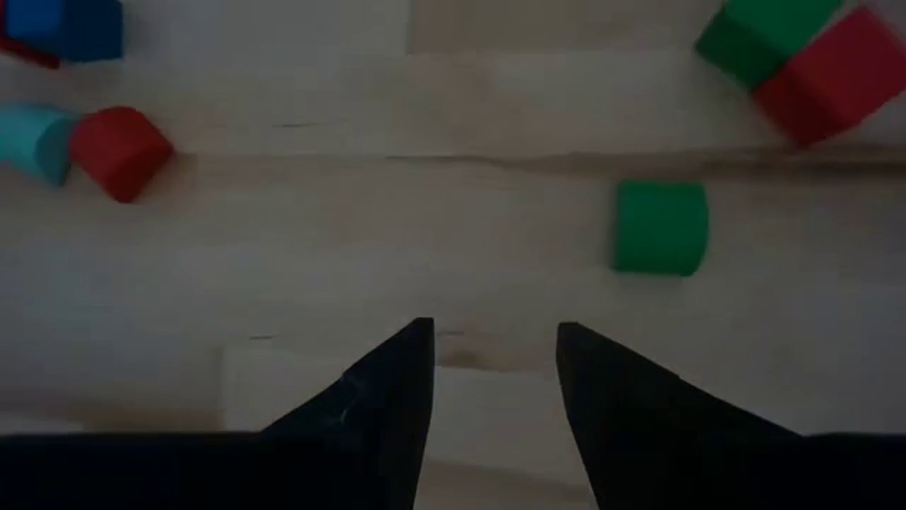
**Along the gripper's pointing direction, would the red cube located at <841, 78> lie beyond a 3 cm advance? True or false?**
True.

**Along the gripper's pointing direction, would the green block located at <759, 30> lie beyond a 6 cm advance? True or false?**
True.

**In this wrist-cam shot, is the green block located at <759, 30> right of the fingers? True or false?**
True.

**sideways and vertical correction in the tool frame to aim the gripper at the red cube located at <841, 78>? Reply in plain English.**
Move 12 cm to the right and 6 cm up.

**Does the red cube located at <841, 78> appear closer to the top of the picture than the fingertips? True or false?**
True.

